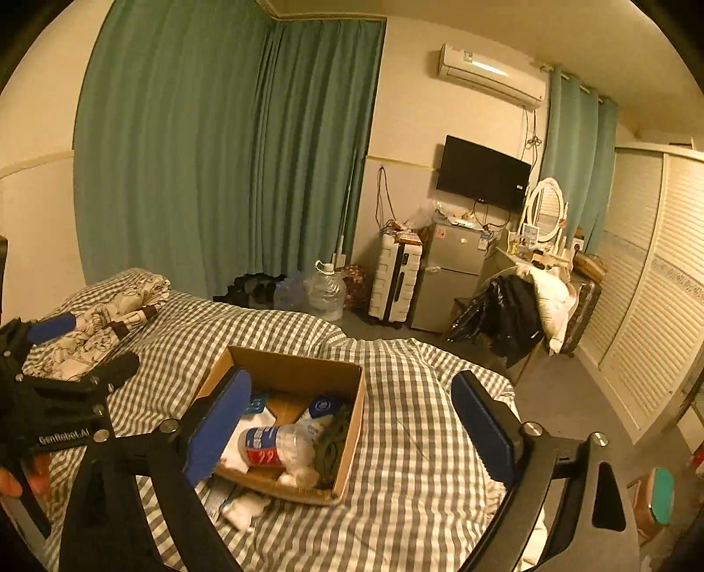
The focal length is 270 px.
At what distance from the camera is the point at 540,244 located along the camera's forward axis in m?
1.740

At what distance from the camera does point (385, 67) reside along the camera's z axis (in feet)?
5.052

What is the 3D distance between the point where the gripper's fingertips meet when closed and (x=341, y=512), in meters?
0.275

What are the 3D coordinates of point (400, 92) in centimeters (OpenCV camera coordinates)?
(36.9, -154.2, 161.9)

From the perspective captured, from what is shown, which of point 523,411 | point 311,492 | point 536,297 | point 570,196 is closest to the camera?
point 311,492

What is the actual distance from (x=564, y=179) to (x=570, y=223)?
0.380 meters

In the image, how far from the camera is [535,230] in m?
1.732

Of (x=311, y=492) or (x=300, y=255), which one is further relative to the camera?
(x=300, y=255)

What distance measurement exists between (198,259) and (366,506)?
166.4 cm

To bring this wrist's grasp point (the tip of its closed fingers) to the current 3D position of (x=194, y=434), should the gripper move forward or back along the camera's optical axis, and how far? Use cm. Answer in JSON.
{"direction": "back", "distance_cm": 5.9}

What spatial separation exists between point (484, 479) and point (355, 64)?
95.92 inches

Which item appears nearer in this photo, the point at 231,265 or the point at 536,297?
the point at 536,297

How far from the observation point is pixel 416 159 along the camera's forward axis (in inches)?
71.35

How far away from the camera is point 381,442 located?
1.186 ft

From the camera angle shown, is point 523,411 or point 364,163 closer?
point 523,411

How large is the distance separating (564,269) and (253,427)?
1431mm

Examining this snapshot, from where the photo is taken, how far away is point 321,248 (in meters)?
2.249

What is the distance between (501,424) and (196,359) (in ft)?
1.620

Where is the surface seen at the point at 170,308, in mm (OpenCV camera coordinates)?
(-491, 35, 621)

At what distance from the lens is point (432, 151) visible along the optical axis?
176.4 cm

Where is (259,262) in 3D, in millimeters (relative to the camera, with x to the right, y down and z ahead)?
(-811, -294, 2299)

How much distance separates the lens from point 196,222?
1413 millimetres

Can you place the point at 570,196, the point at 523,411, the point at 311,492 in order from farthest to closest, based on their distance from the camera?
the point at 570,196
the point at 523,411
the point at 311,492

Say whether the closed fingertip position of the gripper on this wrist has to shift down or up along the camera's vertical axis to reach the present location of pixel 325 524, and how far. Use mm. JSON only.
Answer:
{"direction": "down", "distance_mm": 243}

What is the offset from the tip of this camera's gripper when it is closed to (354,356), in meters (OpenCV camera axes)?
(0.005, 0.073, 0.350)

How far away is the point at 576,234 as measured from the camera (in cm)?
171.3

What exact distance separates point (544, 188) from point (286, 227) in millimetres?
2166
